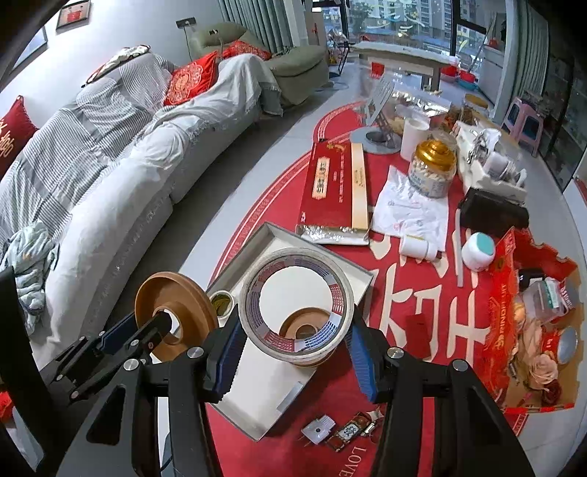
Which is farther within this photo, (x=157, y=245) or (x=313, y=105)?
(x=313, y=105)

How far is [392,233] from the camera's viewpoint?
0.38 metres

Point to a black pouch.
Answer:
(492, 213)

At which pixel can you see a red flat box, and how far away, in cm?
[330, 195], 41.6 cm

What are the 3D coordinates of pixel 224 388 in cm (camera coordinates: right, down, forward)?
(-2.5, 4.8, 6.6)

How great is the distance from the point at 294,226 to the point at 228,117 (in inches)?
37.33

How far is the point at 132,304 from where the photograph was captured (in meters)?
0.86

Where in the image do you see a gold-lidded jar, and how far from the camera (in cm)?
(433,173), 35.9 cm

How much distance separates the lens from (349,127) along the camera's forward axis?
2.384 ft

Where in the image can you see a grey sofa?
[92, 176]

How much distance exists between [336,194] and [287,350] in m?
0.36

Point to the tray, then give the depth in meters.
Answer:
[272,242], 0.403 meters

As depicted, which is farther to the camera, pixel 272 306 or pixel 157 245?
pixel 157 245

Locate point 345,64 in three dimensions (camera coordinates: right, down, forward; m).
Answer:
(0.741, -2.800, 2.471)

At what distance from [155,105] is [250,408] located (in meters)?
1.60

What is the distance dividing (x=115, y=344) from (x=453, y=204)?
0.57 metres

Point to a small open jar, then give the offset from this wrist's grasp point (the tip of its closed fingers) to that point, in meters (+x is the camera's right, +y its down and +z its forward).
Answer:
(222,303), offset (-0.119, 0.047, 0.213)

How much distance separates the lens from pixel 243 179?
1185 mm

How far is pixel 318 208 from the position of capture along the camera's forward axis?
40.3 cm

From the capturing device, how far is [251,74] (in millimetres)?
1023

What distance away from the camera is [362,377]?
7.4 centimetres

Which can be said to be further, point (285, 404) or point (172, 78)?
point (172, 78)

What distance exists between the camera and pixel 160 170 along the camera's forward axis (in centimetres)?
76.7
